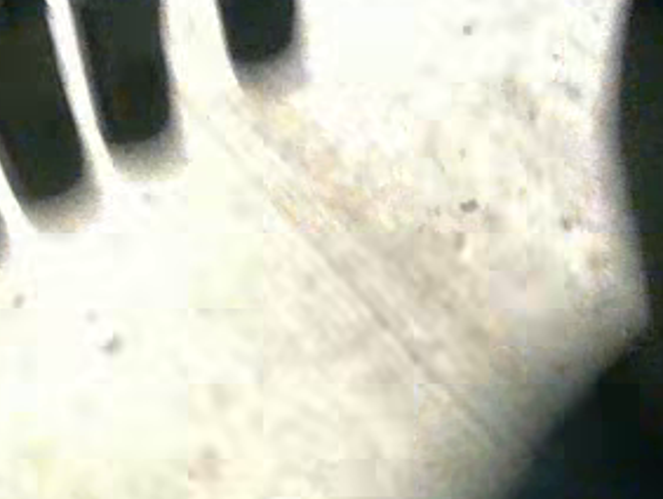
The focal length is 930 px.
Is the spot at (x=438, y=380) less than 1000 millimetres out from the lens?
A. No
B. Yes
B.
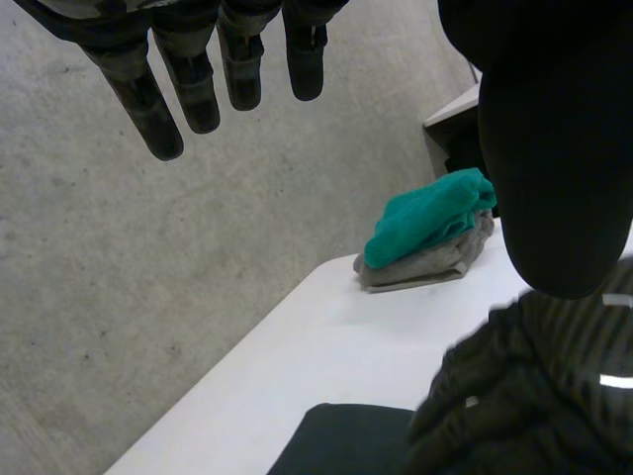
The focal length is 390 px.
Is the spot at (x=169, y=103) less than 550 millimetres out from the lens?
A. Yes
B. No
B.
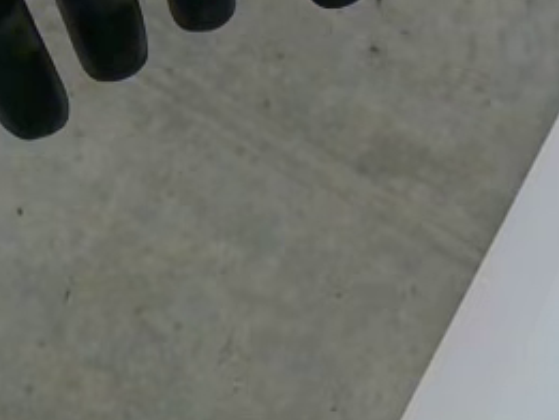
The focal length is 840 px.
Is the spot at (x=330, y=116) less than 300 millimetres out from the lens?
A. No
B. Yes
A.
